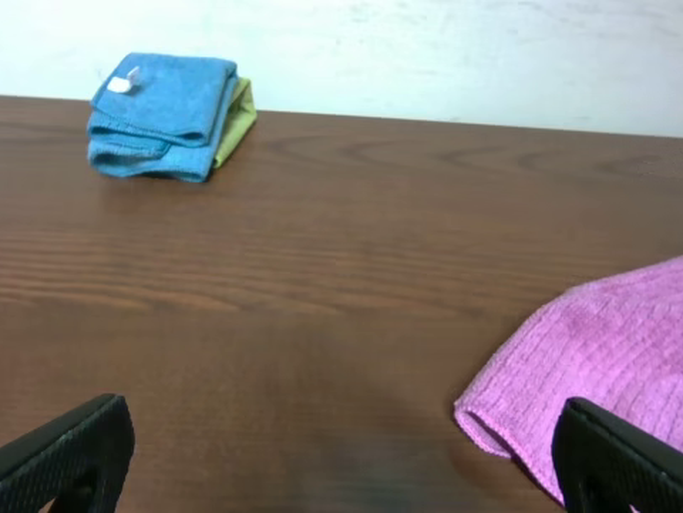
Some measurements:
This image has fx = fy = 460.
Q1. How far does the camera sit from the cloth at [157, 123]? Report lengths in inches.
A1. 17

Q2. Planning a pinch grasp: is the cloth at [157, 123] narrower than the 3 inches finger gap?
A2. no

